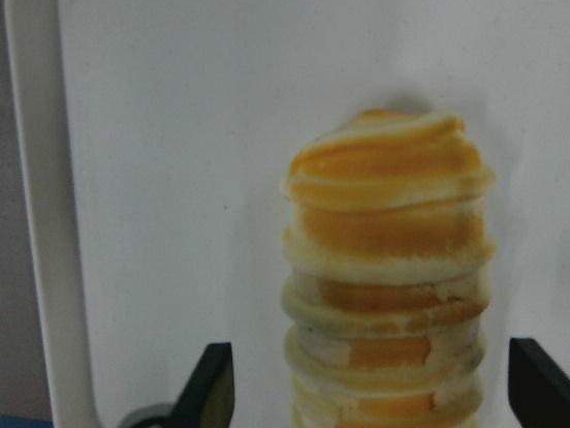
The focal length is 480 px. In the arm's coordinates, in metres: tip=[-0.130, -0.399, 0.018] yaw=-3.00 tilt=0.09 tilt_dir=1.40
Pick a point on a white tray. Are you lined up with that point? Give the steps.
White tray: at (180, 60)
Where the gripper would land: (367, 352)
Error right in the image ~ -0.061 m
Error up in the image ~ 0.097 m
Image right, in the arm's axes = (cos(yaw), sin(yaw)) = (cos(-3.00), sin(-3.00)) = (-0.990, -0.141)
Image up, in the arm's axes = (-sin(yaw), cos(yaw)) = (0.141, -0.990)
Move = error right * image right + error up * image up = -0.061 * (-0.990, -0.141) + 0.097 * (0.141, -0.990) = (0.074, -0.087) m
Target = tip + move = (-0.130, -0.399) + (0.074, -0.087) = (-0.056, -0.486) m
Length of the move = sqrt(0.074**2 + (-0.087)**2) = 0.114 m
Lined up (within 0.02 m)? 0.114 >= 0.02, so no
